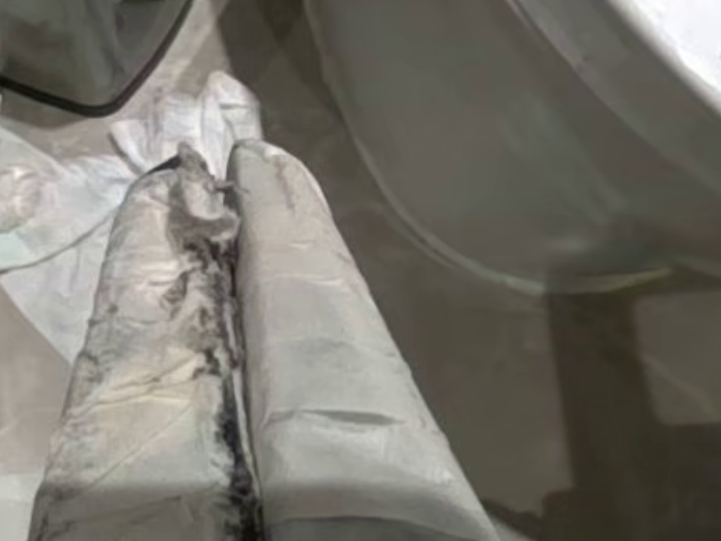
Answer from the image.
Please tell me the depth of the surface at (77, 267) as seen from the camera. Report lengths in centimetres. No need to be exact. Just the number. 73
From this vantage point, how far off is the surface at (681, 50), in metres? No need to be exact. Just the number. 0.34
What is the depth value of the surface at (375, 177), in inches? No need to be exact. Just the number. 31
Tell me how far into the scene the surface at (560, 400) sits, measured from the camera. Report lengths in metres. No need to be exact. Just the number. 0.76
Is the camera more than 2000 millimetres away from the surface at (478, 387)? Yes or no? No
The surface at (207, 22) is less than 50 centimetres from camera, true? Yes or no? No
